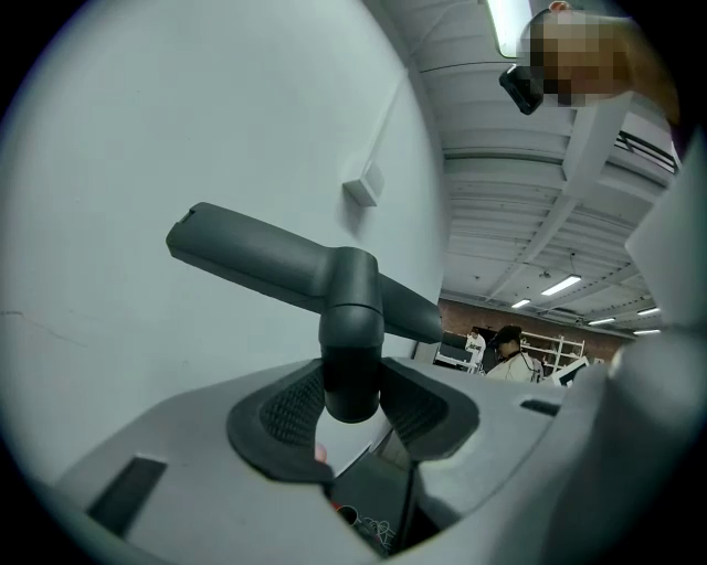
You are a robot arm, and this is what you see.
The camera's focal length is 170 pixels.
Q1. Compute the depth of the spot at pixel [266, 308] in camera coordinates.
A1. 23.4cm, roughly.

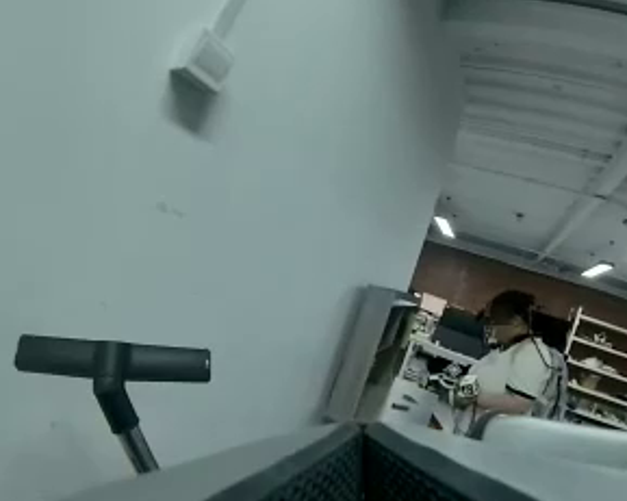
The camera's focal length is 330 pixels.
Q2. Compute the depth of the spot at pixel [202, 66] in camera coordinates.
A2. 51.3cm, roughly.

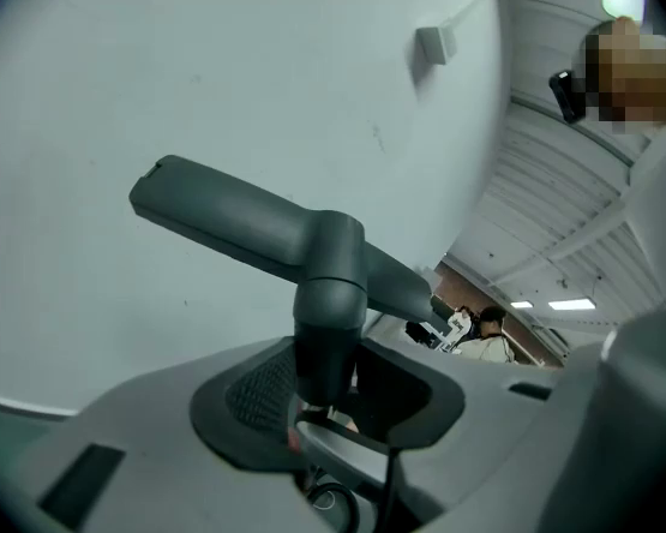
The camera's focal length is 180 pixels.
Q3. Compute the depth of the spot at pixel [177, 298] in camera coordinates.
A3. 22.8cm, roughly.

